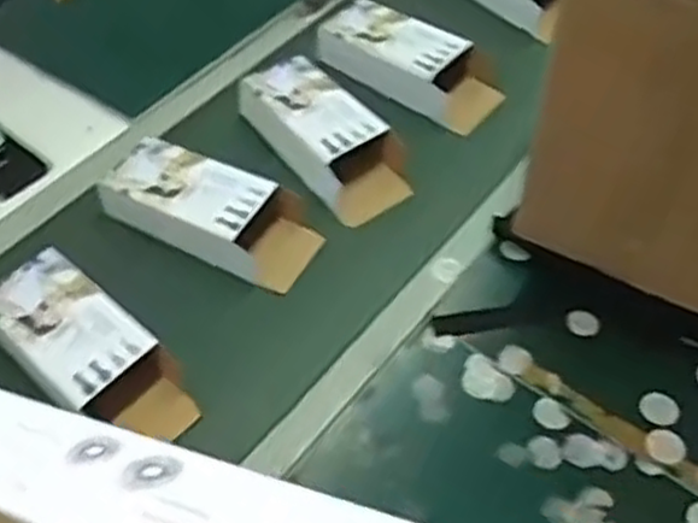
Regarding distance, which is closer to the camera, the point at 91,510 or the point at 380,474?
the point at 91,510

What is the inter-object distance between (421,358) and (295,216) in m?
0.235

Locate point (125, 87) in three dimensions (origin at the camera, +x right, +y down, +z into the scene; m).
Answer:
(-0.375, -0.293, 1.412)

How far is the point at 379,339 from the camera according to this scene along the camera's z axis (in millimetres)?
881

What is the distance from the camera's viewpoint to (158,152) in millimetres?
980

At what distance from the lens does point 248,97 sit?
1.058 m

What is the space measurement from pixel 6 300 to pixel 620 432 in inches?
24.42

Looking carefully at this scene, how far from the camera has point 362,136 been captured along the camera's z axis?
3.270ft

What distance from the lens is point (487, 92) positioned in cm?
112.2

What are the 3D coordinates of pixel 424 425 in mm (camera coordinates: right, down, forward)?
(73, 158, 833)

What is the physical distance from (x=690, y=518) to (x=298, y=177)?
1.799 feet

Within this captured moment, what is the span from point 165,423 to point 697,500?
49.4 centimetres

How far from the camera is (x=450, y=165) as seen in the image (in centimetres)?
107.8

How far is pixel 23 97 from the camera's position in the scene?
3.648 feet

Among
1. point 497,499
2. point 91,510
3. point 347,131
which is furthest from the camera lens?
point 347,131

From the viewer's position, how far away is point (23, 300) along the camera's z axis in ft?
2.814

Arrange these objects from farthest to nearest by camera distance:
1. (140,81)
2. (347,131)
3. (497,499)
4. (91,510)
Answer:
1. (140,81)
2. (347,131)
3. (497,499)
4. (91,510)

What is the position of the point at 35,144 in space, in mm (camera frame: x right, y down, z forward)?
(-403, -151, 1077)

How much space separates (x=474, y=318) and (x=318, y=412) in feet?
0.642

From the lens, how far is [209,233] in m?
0.919

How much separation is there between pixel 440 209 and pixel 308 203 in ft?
0.565

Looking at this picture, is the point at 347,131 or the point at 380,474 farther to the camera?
the point at 347,131

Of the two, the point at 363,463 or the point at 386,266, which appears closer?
the point at 363,463
